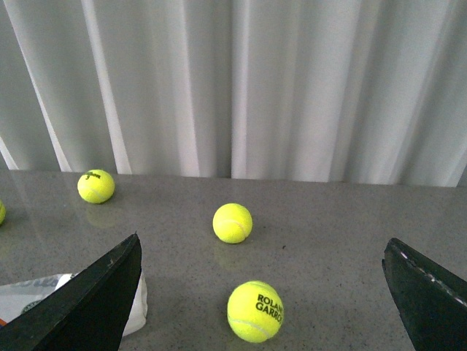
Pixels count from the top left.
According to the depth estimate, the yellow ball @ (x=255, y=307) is 318 millimeters from the camera.
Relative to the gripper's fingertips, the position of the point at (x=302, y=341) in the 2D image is lower.
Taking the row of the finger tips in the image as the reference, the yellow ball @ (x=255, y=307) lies below it.
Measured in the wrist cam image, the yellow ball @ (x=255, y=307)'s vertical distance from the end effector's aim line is 212 millimeters down.
